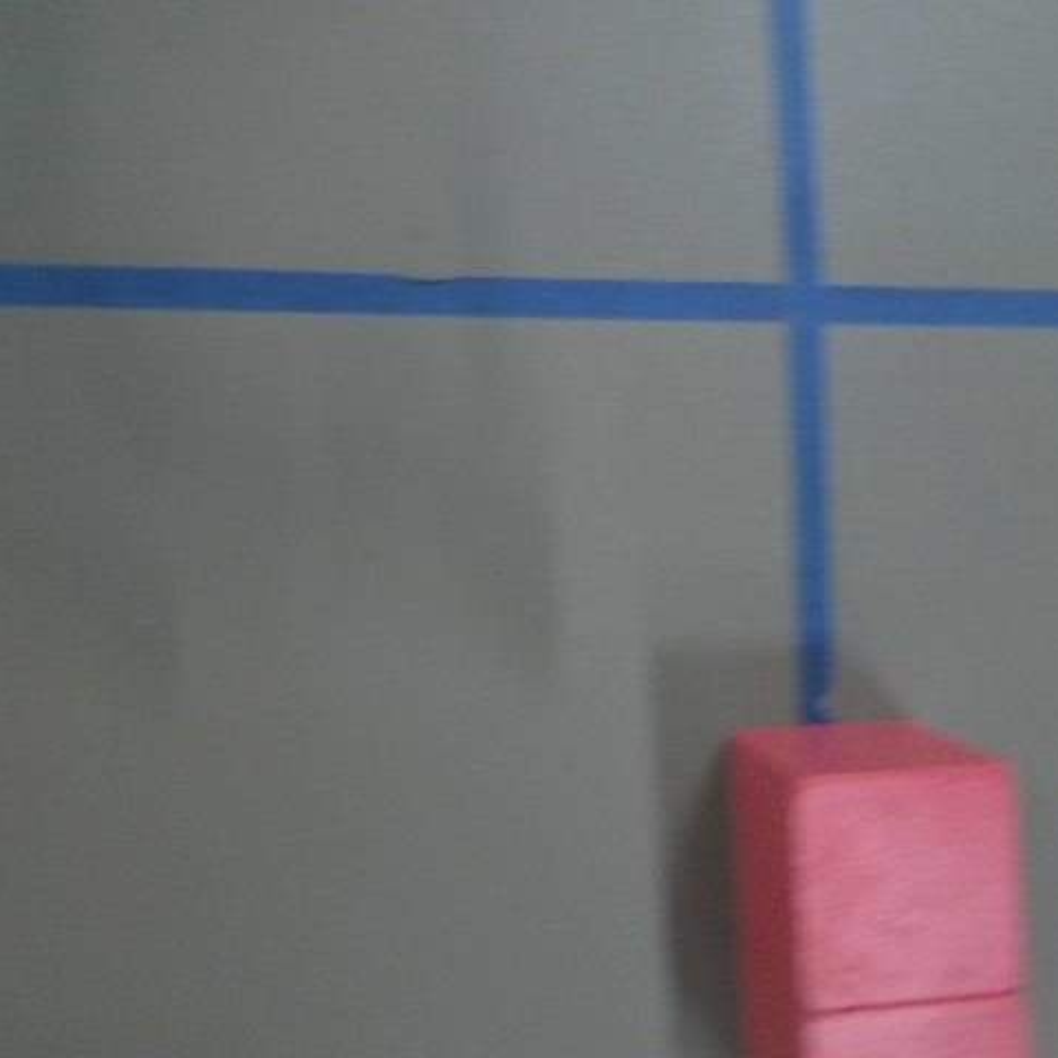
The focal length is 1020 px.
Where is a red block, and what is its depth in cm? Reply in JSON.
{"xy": [876, 832], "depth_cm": 21.1}
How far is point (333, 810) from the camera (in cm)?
25.3
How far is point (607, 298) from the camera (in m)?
0.26
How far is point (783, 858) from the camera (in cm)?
21.9
